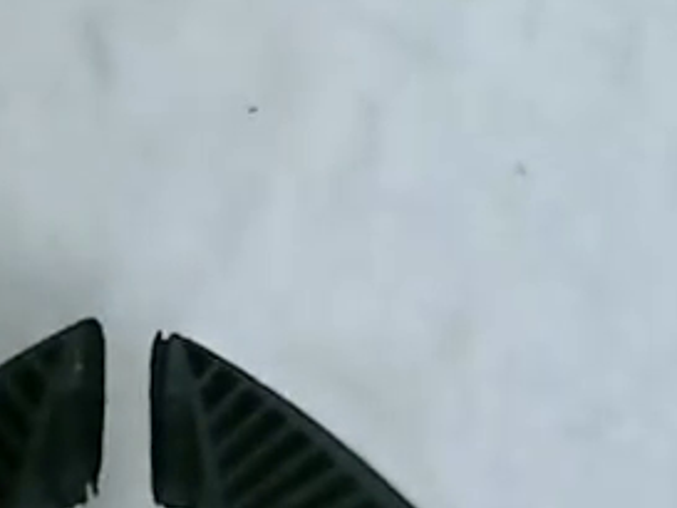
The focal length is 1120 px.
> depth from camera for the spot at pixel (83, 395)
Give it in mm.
Around 127 mm.
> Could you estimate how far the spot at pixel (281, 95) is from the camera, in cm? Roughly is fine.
18 cm.
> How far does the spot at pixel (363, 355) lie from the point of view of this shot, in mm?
The depth is 183 mm.
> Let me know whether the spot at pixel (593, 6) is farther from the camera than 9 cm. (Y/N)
Y
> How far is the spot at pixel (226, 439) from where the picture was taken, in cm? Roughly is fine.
12 cm or so.
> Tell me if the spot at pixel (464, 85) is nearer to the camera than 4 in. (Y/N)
N
